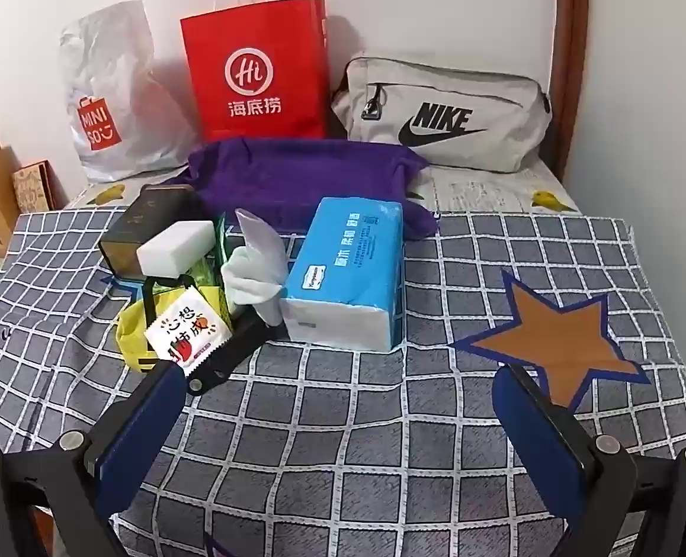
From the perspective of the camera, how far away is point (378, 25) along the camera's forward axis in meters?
0.562

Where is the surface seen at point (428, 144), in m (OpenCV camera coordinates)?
(0.135, -0.209, 0.535)

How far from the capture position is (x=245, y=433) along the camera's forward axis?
0.838 feet

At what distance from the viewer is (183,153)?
601mm

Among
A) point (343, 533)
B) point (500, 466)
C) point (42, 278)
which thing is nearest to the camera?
point (343, 533)

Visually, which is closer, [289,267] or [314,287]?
[314,287]

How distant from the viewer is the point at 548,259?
1.236ft

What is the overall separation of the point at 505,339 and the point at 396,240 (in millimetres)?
135

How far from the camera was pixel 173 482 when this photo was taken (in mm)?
216

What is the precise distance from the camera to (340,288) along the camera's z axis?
28.5 centimetres

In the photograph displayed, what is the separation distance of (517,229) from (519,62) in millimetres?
451

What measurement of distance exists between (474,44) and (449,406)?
66.6 centimetres

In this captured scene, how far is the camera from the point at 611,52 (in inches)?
16.70

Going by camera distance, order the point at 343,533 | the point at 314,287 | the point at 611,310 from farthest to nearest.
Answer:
1. the point at 611,310
2. the point at 314,287
3. the point at 343,533

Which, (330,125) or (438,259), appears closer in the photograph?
(438,259)

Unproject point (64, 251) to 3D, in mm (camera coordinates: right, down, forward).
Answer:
(-418, -35, 431)

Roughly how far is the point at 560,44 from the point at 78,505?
86.0cm

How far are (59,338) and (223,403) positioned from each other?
217 millimetres

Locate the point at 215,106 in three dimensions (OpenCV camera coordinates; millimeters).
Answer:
(-225, -301, 563)

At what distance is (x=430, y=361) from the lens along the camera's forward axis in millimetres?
289

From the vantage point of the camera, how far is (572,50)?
20.37 inches

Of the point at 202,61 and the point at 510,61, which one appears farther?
the point at 510,61

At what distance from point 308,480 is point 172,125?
0.605 m
